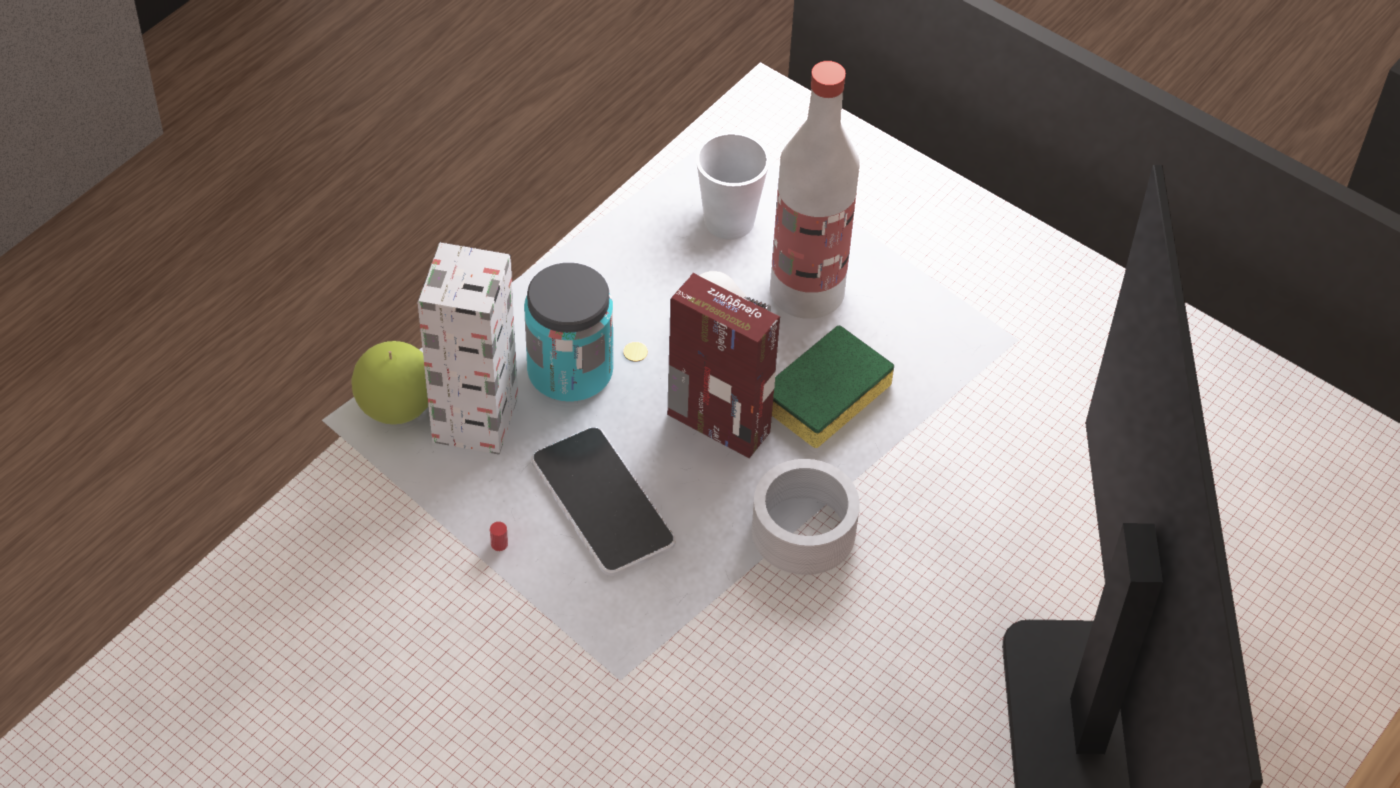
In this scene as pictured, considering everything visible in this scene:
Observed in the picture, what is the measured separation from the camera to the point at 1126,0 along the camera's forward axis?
393.4 centimetres

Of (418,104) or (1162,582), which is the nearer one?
(1162,582)

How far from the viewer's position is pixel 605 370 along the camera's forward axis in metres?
2.215

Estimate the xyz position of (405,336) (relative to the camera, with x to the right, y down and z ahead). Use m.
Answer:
(-0.438, -0.086, 3.439)

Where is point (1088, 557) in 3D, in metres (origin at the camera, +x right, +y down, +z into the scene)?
(0.359, 0.151, 2.135)

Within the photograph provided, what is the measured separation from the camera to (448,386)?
2119 mm

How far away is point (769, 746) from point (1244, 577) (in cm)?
47.7

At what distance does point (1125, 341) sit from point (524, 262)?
1.709 meters

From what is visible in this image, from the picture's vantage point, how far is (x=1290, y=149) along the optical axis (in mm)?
3728

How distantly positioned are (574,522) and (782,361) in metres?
0.282

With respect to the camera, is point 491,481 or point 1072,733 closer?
point 1072,733

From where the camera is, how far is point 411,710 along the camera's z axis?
201.6cm

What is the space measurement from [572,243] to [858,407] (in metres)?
0.354

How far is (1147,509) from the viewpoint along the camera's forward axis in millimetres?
1852

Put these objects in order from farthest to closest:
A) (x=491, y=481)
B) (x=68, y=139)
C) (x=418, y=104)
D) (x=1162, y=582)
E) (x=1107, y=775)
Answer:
(x=418, y=104) → (x=68, y=139) → (x=491, y=481) → (x=1107, y=775) → (x=1162, y=582)

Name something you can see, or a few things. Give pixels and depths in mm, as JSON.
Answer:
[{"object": "jar", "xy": [569, 332], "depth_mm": 2145}, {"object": "phone", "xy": [603, 501], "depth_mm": 2148}]

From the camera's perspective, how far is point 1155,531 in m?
1.814

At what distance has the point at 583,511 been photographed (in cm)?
214.1
